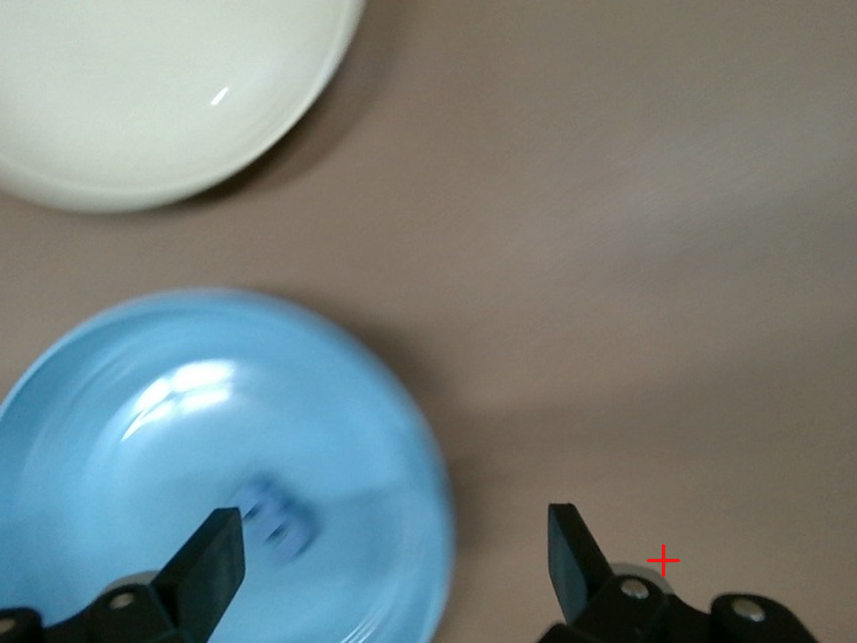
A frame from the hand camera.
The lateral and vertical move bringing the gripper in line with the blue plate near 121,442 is 12.3 cm left and 0.1 cm up.
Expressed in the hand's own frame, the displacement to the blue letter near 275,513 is 5.6 cm left, 2.8 cm down and 5.5 cm forward.
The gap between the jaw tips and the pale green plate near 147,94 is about 19.5 cm.
